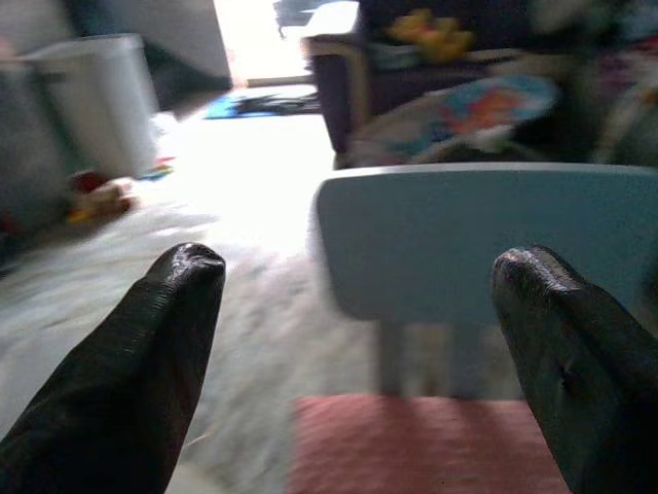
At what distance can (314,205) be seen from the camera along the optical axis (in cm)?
44.7

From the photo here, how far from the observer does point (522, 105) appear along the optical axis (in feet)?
4.33

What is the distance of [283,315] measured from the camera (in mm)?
1132

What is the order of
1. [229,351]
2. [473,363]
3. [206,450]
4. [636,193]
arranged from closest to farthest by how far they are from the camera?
1. [636,193]
2. [473,363]
3. [206,450]
4. [229,351]

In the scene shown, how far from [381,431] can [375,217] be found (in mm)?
250

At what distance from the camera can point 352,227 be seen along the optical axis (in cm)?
45.1

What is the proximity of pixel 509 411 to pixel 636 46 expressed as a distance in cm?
112.5

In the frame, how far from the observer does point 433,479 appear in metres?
0.44

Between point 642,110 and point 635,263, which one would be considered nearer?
point 635,263

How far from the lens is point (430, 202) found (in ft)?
1.41

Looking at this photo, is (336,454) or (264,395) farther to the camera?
(264,395)

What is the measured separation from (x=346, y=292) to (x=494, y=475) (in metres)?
0.24

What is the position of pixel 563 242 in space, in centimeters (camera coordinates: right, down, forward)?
(23.4, -0.4, 42.7)

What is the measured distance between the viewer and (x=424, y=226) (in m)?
0.44

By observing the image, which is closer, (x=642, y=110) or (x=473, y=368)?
(x=473, y=368)

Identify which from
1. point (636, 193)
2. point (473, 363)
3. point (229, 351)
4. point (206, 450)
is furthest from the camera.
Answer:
point (229, 351)

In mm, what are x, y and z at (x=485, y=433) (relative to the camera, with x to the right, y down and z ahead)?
(171, 213, 475)

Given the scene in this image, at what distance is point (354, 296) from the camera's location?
19.22 inches

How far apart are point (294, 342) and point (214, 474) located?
340 millimetres

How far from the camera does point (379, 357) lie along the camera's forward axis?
533 millimetres

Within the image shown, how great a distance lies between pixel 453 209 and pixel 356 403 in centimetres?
27.4

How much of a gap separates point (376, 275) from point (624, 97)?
100.8 centimetres

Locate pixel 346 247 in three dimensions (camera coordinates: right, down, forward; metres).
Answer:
(0.014, 0.002, 0.461)
